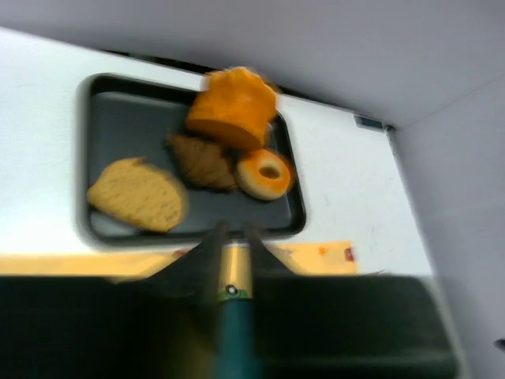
> In a pixel editor, which arrow, left or right, would you hold to drag a marker placed on the bread at pixel <138, 195> over to the orange block at pixel <233, 106>? Format: JSON
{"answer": "right"}
> Does a tool sliding straight from the bread at pixel <138, 195> to the orange block at pixel <233, 106> move toward the image's right edge? Format: JSON
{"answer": "yes"}
